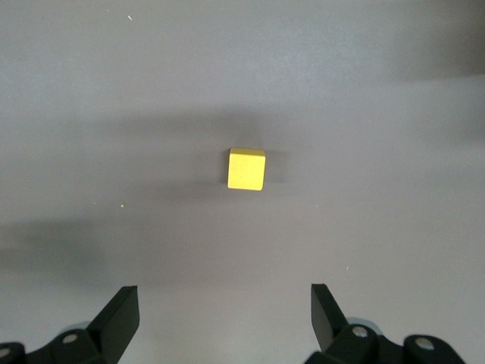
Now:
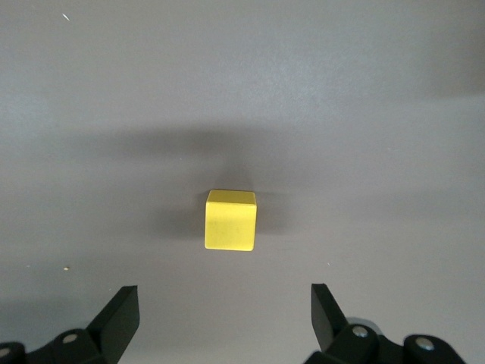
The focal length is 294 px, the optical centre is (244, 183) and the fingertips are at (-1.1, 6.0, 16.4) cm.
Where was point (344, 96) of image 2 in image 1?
[331, 79]
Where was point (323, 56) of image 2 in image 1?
[316, 49]
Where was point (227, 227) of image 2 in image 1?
[244, 172]
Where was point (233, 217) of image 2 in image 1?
[248, 165]
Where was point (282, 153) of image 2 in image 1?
[284, 121]
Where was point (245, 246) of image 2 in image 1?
[256, 187]
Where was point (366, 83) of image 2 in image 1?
[348, 70]
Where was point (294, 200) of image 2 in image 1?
[293, 157]
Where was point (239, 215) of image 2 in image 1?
[253, 164]
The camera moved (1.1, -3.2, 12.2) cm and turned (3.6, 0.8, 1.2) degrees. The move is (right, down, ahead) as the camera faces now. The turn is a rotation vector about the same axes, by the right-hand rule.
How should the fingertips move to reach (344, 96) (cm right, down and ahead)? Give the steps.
Match in image 1: (331, 79)
Lens distortion: small
Without the rotation = (331, 79) rotated by (-3.6, -0.8, -1.2) degrees = (323, 98)
Parallax in x = 323 - 344 = -21 px
Pixels from centre = 323 - 244 = 79 px
Depth = (focal length * move right - pixels from centre * move ahead) / parallax = (294 * 1.1 - 79 * 12.2) / (-21) = (323.4 - 963.8) / (-21) = -640.4 / (-21) = 30.5 cm
Right of the camera = (x - centre x) * depth / focal length = (344 - 244) * 30.5 / 294 = 10.4 cm
Down from the camera = (y - centre y) * depth / focal length = (96 - 183) * 30.5 / 294 = -9.0 cm
Offset = (right, down, depth) - fingertips = (10.4, -9.0, 30.5) - (-1.1, 6.0, 16.4) = (11.5, -15.0, 14.1) cm
Between the fingers? no
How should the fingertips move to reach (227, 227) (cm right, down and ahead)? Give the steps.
Match in image 1: (244, 172)
Lens distortion: small
Without the rotation = (244, 172) rotated by (-3.6, -0.8, -1.2) degrees = (240, 191)
Parallax in y = 191 - 227 = -36 px
Pixels from centre = 191 - 183 = 8 px
Depth = (focal length * move down - pixels from centre * move ahead) / parallax = (294 * (-3.2) - 8 * 12.2) / (-36) = (-940.8 - 97.6) / (-36) = -1038.4 / (-36) = 28.8 cm
Right of the camera = (x - centre x) * depth / focal length = (227 - 244) * 28.8 / 294 = -1.7 cm
Down from the camera = (y - centre y) * depth / focal length = (227 - 183) * 28.8 / 294 = 4.3 cm
Offset = (right, down, depth) - fingertips = (-1.7, 4.3, 28.8) - (-1.1, 6.0, 16.4) = (-0.6, -1.7, 12.4) cm
Between the fingers? no
